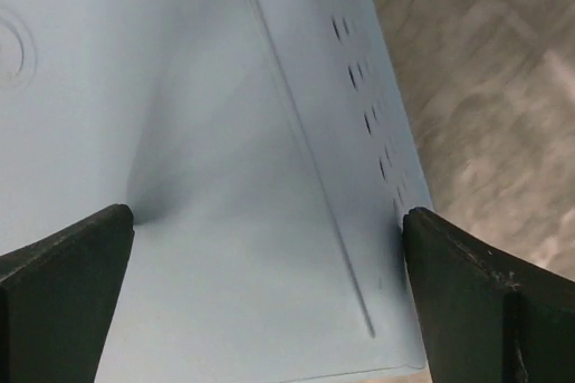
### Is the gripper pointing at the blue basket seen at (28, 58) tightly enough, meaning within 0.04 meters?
No

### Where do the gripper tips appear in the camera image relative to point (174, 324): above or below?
The gripper tips appear above point (174, 324) in the camera image.

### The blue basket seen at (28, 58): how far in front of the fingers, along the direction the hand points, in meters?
0.031 meters more.

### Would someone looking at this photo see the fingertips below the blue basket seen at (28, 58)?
Yes.

